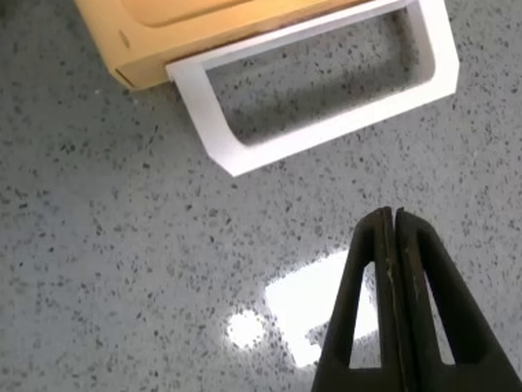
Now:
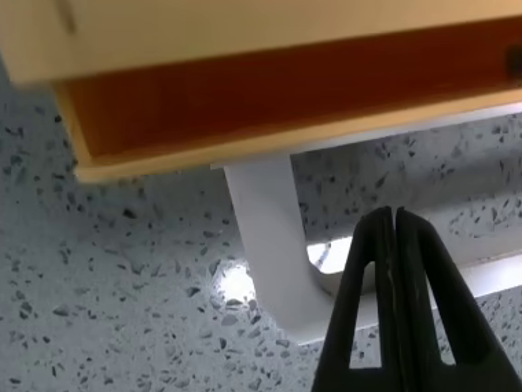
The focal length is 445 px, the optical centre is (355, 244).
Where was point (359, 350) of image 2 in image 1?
[286, 217]
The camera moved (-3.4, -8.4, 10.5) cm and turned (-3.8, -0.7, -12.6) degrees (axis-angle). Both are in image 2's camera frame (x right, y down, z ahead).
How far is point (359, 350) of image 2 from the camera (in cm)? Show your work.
In image 1: (286, 217)
Lens distortion: small
With the camera's turn undone = (286, 217) rotated by (3.8, 0.7, 12.6) degrees = (302, 174)
Shift in y = 174 - 350 = -176 px
Pixels from centre = 174 - 244 = -70 px
Depth = (focal length × move down - pixels from centre × move ahead) / shift = (445 × (-8.4) - (-70) × 10.5) / (-176) = (-3738 - (-735)) / (-176) = -3003 / (-176) = 17.1 cm
